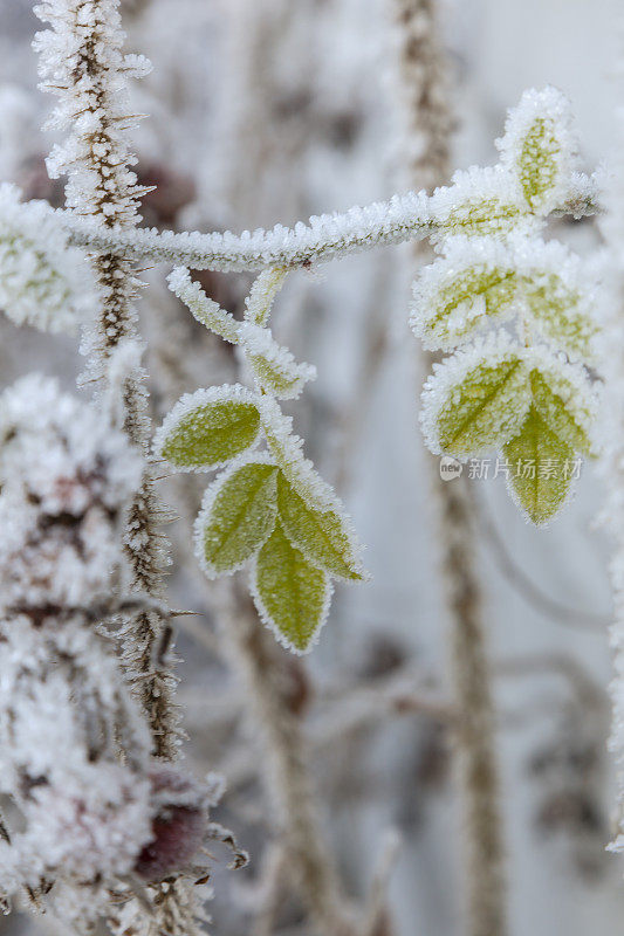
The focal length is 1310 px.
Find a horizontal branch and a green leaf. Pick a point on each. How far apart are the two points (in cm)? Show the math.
Horizontal branch: pixel (283, 242), depth ≈ 22.8 cm
Green leaf: pixel (290, 592), depth ≈ 24.2 cm
Difference across the image ≈ 6.2 cm
Depth difference = 24.2 - 22.8 = 1.4 cm
Distance = √(difference across the image² + depth difference²) = √(6.2² + 1.4²) = 6.4 cm
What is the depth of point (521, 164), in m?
0.231
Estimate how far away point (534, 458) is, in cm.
23.6
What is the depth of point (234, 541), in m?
0.240
